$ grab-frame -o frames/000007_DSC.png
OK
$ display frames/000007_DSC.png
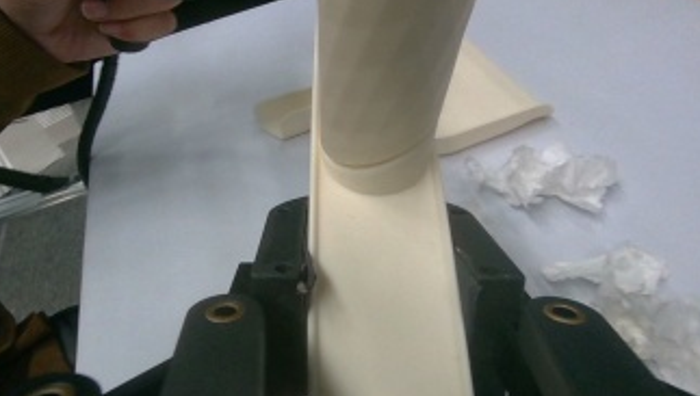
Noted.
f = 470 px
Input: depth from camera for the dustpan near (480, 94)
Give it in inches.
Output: Roughly 13.8 inches.
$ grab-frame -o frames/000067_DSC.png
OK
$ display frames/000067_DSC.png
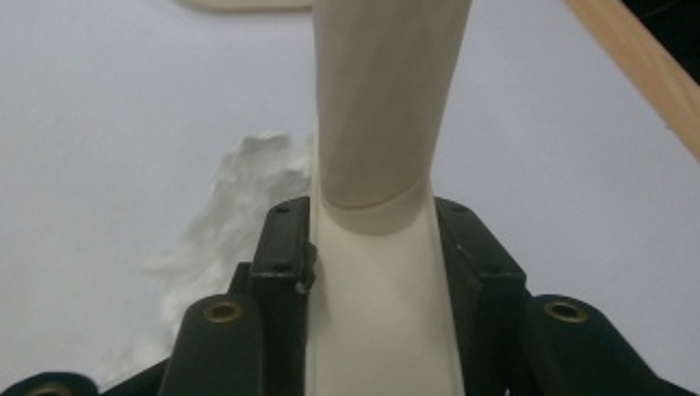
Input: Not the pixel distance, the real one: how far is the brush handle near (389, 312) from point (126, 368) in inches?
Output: That's roughly 4.0 inches.
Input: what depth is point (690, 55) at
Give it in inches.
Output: That's 55.8 inches.
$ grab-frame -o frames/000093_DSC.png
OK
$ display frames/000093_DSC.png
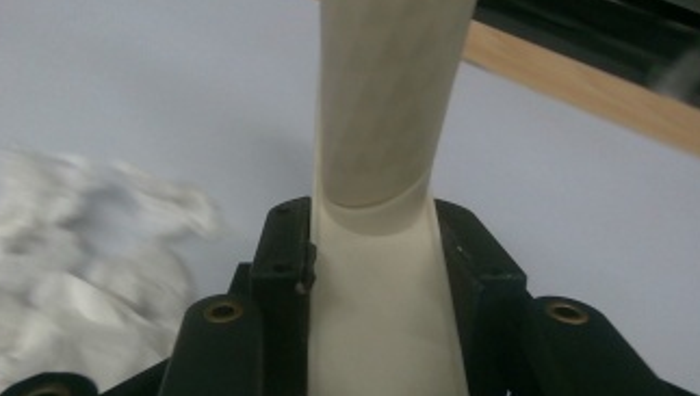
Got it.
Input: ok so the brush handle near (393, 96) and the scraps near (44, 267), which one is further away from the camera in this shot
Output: The scraps is the farther one.
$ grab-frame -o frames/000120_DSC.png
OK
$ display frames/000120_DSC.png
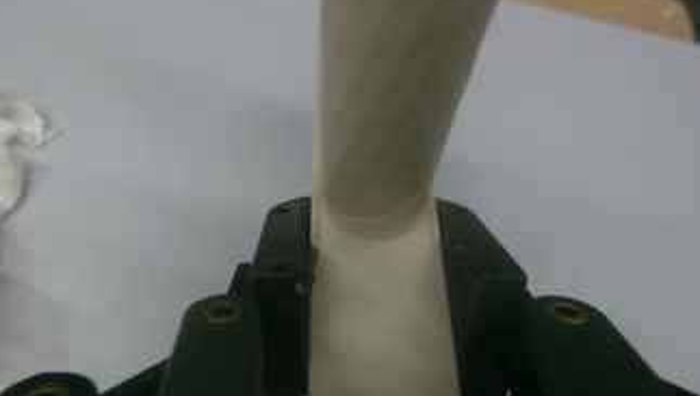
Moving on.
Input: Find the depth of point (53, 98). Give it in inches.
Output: The depth is 8.7 inches.
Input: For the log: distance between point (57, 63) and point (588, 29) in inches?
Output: It comes to 12.2 inches.
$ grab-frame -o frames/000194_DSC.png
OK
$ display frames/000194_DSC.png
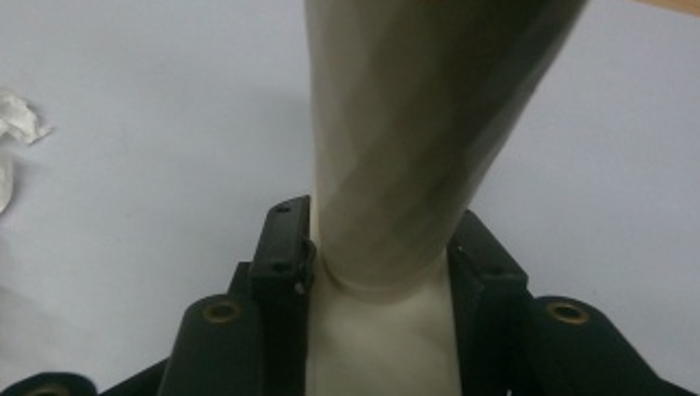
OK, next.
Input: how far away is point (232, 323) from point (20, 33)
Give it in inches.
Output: Estimated: 9.3 inches.
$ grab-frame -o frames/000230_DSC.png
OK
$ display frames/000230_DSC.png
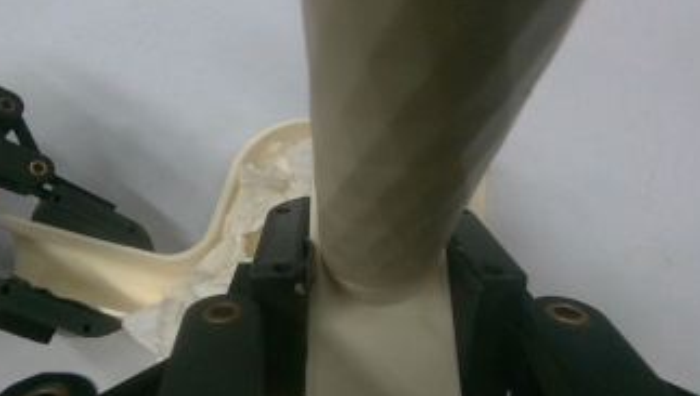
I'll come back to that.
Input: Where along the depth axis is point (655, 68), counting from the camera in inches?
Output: Depth: 9.1 inches.
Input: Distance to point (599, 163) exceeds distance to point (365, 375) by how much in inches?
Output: 5.1 inches behind.
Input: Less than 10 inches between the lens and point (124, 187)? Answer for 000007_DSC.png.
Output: No.
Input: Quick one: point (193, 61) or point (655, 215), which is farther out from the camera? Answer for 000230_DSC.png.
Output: Point (193, 61) is deeper.
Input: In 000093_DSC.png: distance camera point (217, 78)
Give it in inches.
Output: Around 10.8 inches.
